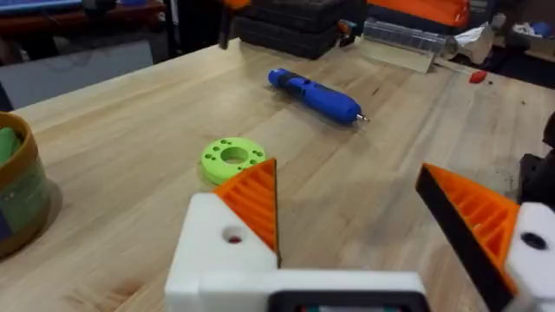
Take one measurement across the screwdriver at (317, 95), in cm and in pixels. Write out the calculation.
Physical size: about 4.6 cm
Edge pixels: (311, 108), (324, 85)
Apparent size = sqrt((324 - 311)^2 + (108 - 85)^2) = 26 px
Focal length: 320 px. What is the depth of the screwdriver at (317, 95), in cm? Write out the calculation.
Depth = focal length * physical size / apparent size = 320 * 4.6 / 26 = 56.6 cm
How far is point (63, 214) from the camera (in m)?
0.353
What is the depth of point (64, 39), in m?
1.350
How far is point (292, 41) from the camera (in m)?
0.781
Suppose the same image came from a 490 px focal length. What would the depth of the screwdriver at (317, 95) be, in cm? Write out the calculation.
Depth = focal length * physical size / apparent size = 490 * 4.6 / 26 = 86.7 cm
